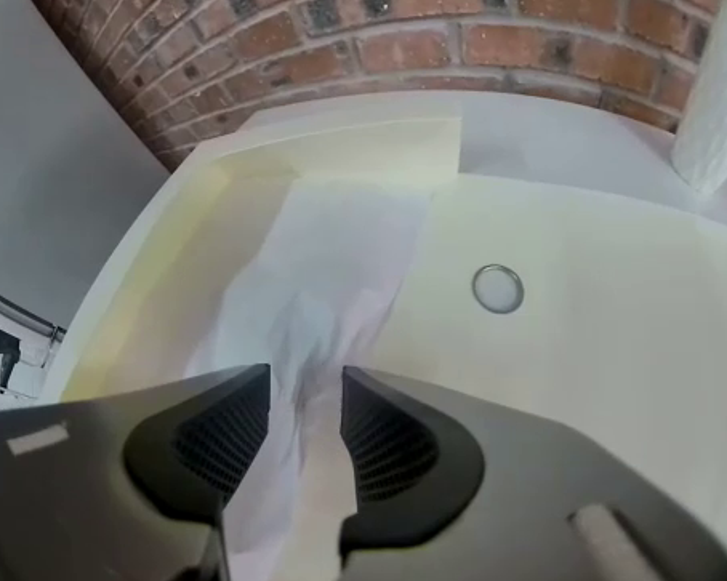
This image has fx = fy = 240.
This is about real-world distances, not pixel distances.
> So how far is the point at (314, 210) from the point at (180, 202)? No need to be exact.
It's about 11 centimeters.
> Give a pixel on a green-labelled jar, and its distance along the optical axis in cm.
No green-labelled jar in view, so I can't say.
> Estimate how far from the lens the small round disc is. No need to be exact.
13 centimeters or so.
